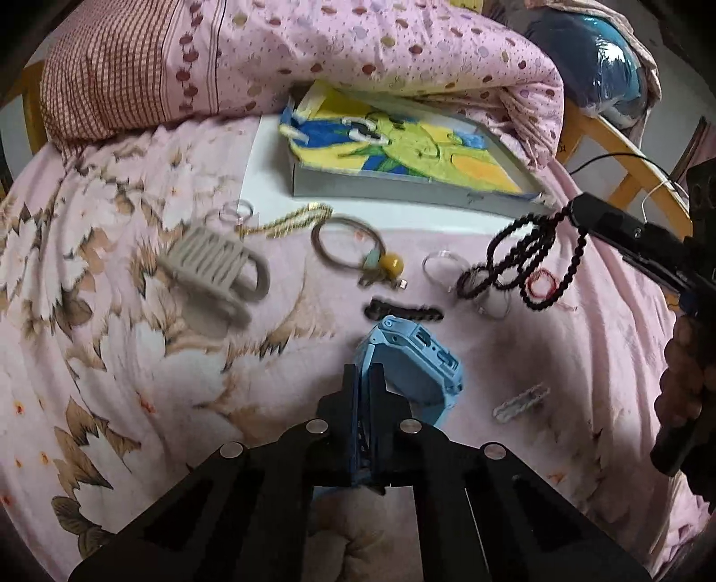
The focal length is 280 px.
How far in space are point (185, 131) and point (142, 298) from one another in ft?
0.80

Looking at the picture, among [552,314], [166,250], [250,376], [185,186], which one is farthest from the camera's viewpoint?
[552,314]

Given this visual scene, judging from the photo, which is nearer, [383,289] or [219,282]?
[219,282]

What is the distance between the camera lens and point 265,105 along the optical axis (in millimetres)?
287

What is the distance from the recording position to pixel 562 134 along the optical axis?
43.1 cm

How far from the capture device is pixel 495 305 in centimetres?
20.7

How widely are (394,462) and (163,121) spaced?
0.42m

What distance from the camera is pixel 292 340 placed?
150mm

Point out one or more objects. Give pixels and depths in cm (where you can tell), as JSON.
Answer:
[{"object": "shallow grey box", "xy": [403, 184], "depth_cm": 22.9}, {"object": "gold chain", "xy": [291, 222]}, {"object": "necklace", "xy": [528, 255]}, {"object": "black hair clip", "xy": [403, 311]}, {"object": "yellow bead", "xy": [391, 265], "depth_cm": 18.6}, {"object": "rolled pink dotted quilt", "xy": [358, 49]}]

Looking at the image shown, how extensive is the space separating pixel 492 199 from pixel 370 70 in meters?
0.22

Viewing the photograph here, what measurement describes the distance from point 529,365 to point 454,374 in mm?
101

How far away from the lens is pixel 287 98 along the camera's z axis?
0.965 ft

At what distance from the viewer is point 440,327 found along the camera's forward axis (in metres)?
0.18

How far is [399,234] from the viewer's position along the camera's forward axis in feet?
0.73

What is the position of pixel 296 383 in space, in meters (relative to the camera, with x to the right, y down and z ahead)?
(-0.033, 0.043, 0.137)

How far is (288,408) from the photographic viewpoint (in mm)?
129

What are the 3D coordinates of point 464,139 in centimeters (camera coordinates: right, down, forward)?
(18.4, -28.3, 39.4)

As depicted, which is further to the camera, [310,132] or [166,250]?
[310,132]
